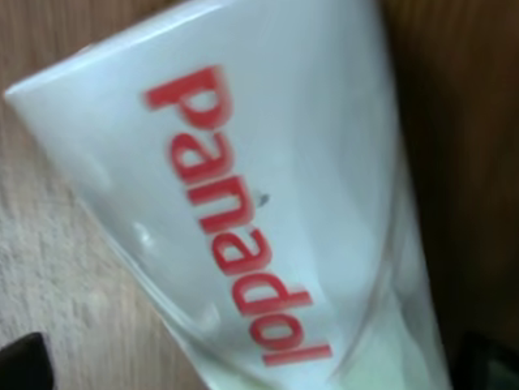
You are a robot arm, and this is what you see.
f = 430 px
| the packet vertical offset from gripper line, end-effector frame (centimeters; count down as positive) | -6 |
